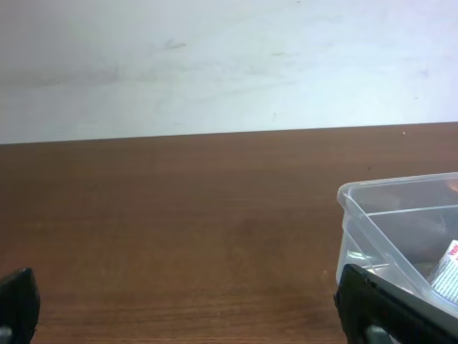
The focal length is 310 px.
<question>how much do we shift the wrist sideways to center the fingers on the container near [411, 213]
A: left: 210 millimeters B: right: 210 millimeters</question>
<answer>B</answer>
<question>What is the depth gap between the gripper fingertips and the container, along the approach direction only?
A: 72 millimeters B: 112 millimeters C: 175 millimeters D: 46 millimeters</question>
<answer>C</answer>
